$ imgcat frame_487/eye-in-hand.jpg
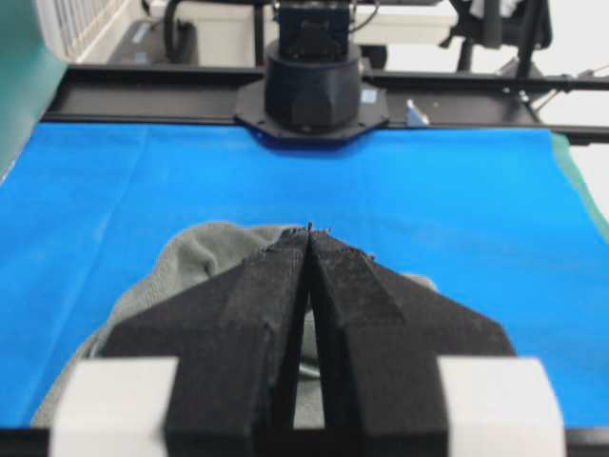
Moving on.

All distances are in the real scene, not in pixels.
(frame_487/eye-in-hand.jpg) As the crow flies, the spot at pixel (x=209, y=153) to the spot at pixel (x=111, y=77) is 33.6 cm.
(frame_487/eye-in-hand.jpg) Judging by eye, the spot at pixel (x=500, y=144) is 81.0 cm from the camera.
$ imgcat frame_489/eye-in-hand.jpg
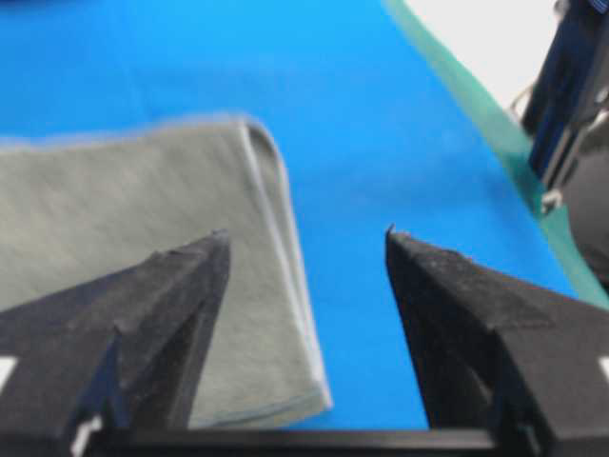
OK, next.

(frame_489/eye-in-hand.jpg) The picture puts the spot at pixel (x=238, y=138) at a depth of 42.9 cm.
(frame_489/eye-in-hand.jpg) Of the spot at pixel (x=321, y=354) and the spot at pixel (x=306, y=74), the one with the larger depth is the spot at pixel (x=306, y=74).
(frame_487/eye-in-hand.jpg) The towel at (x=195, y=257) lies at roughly 52.5 cm from the camera.
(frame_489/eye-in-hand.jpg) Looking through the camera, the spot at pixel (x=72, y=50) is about 52.8 cm away.
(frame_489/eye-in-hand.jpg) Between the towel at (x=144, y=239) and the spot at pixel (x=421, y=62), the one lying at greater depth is the spot at pixel (x=421, y=62).
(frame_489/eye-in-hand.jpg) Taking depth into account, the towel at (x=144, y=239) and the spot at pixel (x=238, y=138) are 9.7 cm apart.
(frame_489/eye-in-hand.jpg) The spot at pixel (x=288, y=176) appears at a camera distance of 43.8 cm.
